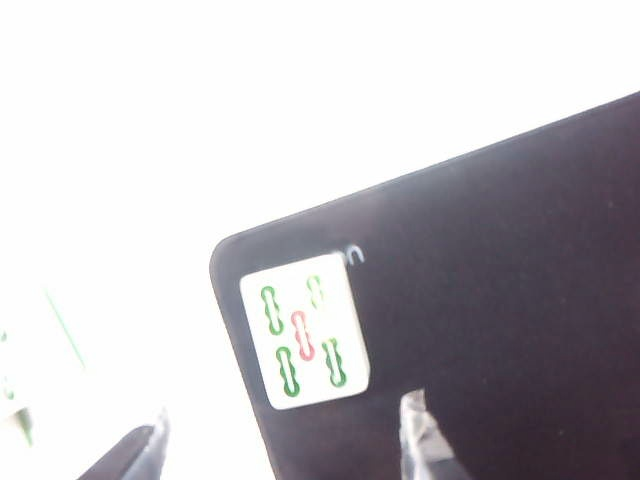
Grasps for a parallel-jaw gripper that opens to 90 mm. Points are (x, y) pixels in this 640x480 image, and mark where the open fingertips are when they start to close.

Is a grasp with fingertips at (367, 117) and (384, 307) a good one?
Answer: No

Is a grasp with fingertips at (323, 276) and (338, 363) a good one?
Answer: No

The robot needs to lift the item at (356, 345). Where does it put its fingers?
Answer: [[241, 338], [394, 304]]

